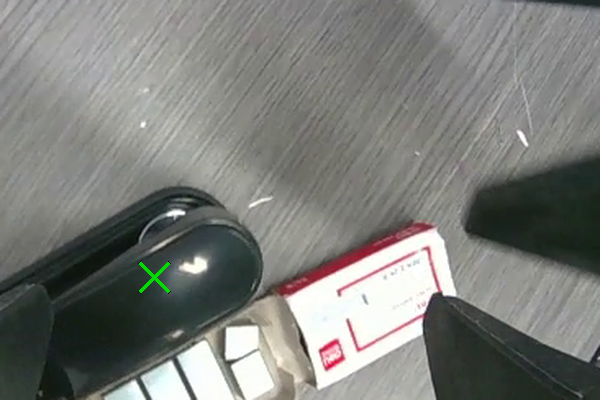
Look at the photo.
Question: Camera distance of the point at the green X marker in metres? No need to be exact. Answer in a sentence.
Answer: From the lens, the point at the green X marker is about 0.16 m away.

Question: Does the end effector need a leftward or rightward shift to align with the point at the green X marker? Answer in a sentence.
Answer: Aligning the TCP with the point at the green X marker requires a shift to the left.

